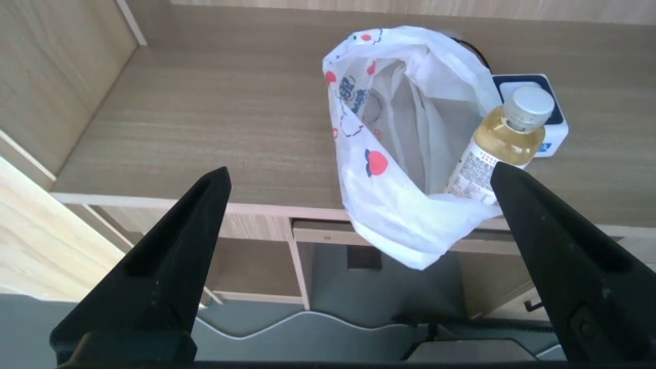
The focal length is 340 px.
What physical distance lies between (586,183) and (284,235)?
0.456m

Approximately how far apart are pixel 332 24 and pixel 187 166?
16.43 inches

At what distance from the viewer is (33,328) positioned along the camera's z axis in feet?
3.500

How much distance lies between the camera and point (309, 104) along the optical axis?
53.8cm

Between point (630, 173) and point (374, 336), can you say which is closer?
point (630, 173)

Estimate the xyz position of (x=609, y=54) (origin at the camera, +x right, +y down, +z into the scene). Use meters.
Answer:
(0.547, -0.266, 0.642)

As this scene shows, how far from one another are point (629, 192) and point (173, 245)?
0.606m

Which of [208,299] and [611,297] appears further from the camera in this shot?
[208,299]

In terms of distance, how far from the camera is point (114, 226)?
1.860 ft

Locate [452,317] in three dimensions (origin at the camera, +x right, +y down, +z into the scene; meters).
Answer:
(0.384, 0.392, 1.030)

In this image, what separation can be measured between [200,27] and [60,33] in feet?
0.839

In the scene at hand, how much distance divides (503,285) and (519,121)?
652 millimetres

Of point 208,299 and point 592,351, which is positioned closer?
point 592,351

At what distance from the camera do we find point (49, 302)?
111.7 centimetres

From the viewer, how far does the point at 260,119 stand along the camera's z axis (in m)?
0.516

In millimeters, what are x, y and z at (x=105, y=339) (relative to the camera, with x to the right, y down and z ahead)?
(-43, 29, 64)

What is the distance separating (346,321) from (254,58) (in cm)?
78.6

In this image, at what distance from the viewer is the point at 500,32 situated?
2.193 feet

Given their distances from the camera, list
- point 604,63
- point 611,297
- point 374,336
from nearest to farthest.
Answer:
point 611,297
point 604,63
point 374,336

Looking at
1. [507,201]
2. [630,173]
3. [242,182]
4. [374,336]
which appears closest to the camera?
[507,201]

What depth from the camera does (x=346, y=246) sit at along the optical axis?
114.6 centimetres

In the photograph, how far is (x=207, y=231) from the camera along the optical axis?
108 mm

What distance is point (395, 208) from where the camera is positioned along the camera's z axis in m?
0.350
